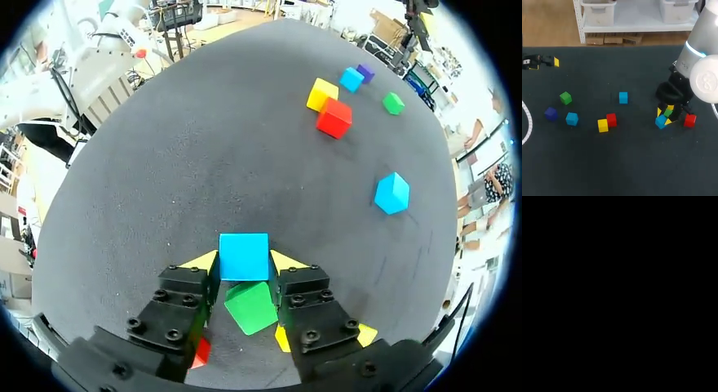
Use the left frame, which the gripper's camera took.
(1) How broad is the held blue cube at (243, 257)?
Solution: Around 3.0 centimeters, I'd say.
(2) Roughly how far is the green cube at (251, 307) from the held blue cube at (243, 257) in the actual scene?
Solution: It's about 3.2 centimeters.
